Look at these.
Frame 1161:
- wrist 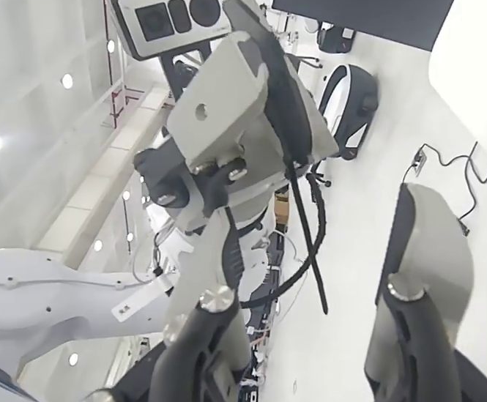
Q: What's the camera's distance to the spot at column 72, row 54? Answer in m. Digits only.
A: 4.84
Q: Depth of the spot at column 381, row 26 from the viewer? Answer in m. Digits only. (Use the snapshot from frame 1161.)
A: 1.34
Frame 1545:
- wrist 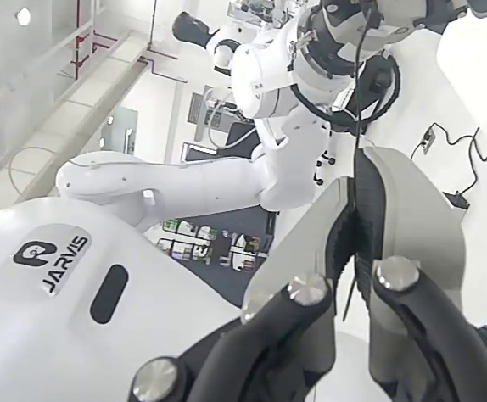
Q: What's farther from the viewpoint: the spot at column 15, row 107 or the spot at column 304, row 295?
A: spot at column 15, row 107
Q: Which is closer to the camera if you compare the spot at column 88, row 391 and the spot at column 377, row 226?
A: spot at column 377, row 226
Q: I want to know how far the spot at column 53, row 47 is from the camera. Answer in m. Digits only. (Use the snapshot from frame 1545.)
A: 5.26
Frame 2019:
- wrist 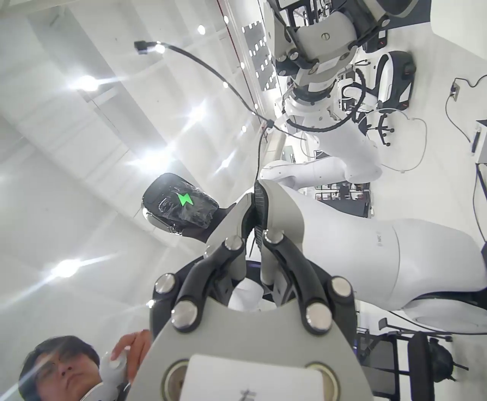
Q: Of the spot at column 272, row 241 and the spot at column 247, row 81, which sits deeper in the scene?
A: spot at column 247, row 81
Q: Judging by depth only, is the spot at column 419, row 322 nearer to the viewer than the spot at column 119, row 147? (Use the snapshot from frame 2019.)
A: Yes
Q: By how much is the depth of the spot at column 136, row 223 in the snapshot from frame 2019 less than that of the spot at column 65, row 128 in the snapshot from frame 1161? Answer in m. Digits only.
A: 1.34
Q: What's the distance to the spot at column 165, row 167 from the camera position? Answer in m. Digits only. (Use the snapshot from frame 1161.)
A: 0.15
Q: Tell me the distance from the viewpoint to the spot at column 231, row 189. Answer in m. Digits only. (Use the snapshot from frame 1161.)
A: 0.16
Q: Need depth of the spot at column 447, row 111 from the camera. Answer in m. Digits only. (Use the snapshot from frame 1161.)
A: 1.54
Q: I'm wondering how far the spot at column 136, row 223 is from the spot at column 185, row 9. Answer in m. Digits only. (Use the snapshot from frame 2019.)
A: 4.94
